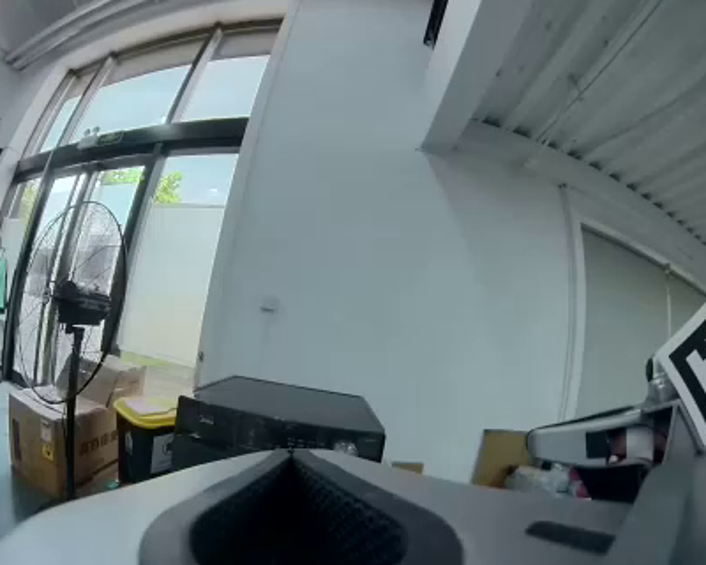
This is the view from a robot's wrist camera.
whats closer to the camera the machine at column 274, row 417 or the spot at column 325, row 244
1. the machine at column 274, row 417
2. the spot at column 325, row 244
1.
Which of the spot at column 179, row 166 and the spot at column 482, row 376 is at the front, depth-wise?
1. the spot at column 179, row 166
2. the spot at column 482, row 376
2.
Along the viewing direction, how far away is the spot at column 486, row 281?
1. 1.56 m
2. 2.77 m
1.
